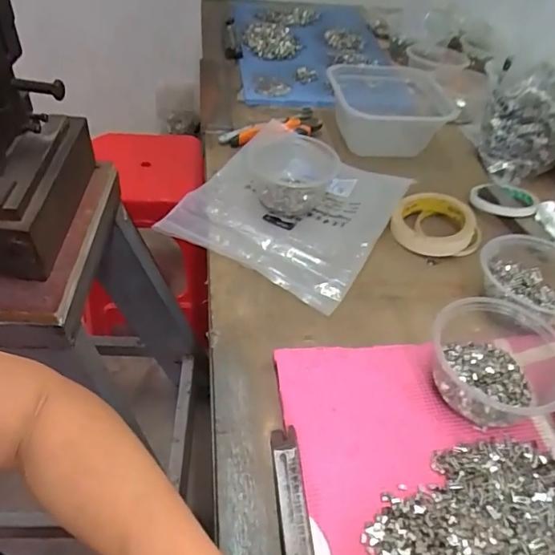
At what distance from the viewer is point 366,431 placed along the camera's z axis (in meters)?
0.398

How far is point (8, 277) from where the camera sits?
0.535 meters

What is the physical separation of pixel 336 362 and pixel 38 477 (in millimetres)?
254

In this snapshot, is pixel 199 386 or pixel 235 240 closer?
pixel 235 240

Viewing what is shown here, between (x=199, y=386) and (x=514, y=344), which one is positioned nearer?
(x=514, y=344)

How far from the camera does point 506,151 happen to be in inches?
27.24

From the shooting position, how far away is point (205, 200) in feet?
1.961

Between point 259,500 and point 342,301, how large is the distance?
223mm

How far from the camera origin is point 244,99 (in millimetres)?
794

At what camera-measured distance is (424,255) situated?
1.875ft

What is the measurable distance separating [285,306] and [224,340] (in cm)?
7.4

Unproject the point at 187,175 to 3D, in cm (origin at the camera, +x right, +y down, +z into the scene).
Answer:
(-20.7, -23.5, 109.7)

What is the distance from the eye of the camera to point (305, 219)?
0.596 metres

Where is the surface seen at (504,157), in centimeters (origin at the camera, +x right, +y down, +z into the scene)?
(32.9, -17.3, 69.1)

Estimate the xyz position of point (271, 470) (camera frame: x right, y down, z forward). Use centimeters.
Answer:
(-0.5, 15.6, 38.6)

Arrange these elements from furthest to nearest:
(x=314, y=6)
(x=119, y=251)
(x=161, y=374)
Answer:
(x=161, y=374) > (x=314, y=6) > (x=119, y=251)

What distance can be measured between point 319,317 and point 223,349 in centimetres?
10.5

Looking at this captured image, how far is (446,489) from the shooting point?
0.368 m

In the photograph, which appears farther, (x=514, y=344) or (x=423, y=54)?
(x=423, y=54)

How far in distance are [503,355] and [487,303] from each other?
58 mm

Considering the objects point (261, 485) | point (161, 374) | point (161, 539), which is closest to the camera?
point (161, 539)

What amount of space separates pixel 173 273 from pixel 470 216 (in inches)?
40.51

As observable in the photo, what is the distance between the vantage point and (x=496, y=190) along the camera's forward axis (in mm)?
659
